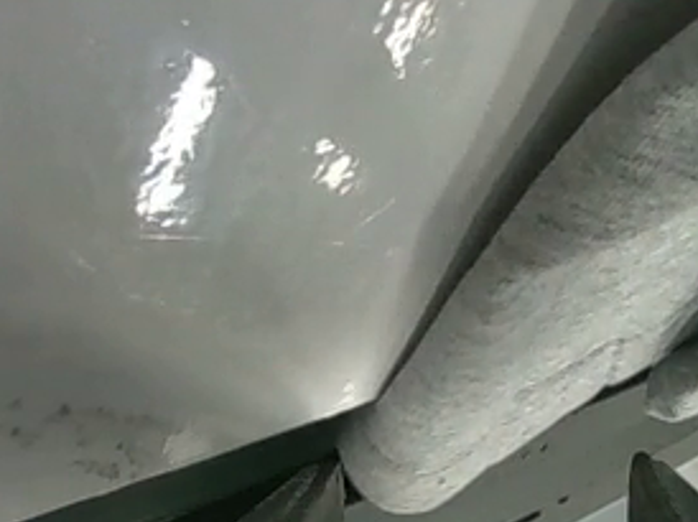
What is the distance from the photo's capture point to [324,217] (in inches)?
3.91

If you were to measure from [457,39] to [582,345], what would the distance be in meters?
0.077

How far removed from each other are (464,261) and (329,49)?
52 millimetres

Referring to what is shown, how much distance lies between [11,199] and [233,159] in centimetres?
1.8

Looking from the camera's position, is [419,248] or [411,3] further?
[419,248]

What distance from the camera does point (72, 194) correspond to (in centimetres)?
7.8

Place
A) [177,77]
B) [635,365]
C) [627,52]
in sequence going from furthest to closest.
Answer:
[635,365], [627,52], [177,77]

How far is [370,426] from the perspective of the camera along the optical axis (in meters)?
0.155

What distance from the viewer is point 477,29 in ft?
0.285

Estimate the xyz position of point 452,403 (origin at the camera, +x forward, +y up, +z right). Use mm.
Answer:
(144, -21, 15)

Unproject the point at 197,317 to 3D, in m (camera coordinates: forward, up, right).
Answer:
(0.102, -0.006, -0.015)

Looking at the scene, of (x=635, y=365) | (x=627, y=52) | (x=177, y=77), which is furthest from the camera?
(x=635, y=365)

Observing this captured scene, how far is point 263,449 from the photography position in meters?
0.147

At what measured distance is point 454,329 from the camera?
5.26 inches

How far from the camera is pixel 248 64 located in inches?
3.00

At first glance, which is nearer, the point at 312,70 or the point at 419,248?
the point at 312,70

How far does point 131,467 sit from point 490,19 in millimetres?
71

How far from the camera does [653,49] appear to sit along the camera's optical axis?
4.18 inches

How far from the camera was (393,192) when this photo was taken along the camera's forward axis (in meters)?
0.102

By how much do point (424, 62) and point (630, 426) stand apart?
0.626ft

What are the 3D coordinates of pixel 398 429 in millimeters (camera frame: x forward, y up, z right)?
(151, -26, 8)

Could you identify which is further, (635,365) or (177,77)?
(635,365)

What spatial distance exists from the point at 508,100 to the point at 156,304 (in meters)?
0.039
